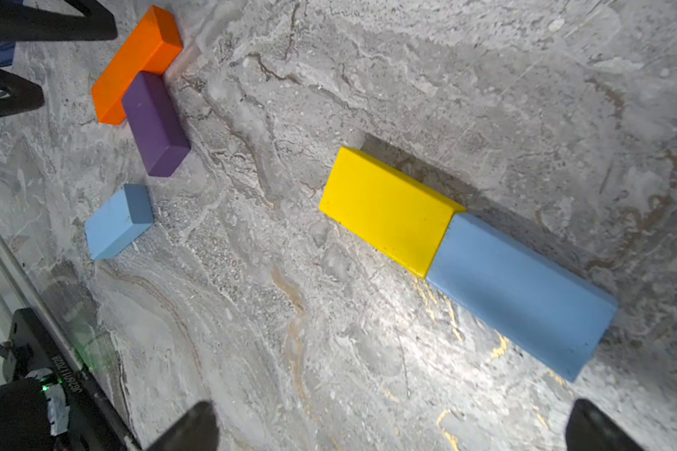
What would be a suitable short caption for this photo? Coloured blocks on a grey marbled surface
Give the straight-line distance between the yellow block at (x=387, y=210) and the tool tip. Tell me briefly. 8.0 cm.
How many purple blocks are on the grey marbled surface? One
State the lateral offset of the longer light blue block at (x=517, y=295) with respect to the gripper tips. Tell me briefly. Looks like 4.1 cm right.
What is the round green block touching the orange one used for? The block touching the orange one is purple and rectangular, not round and green.
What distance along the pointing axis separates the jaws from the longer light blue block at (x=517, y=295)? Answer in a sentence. That'd be 4.4 cm.
